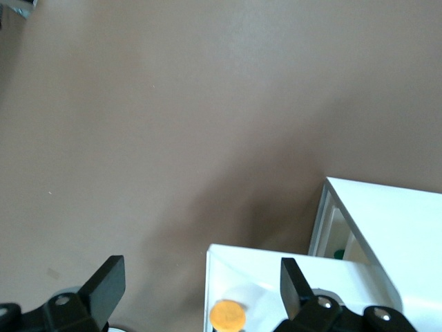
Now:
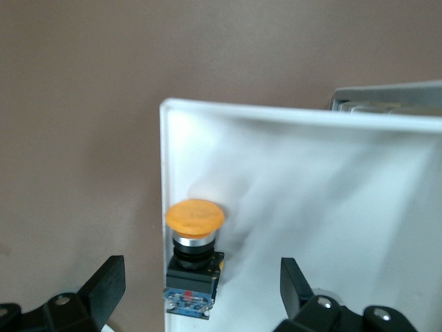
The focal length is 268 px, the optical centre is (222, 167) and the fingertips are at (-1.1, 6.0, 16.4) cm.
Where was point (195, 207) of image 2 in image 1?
[227, 309]
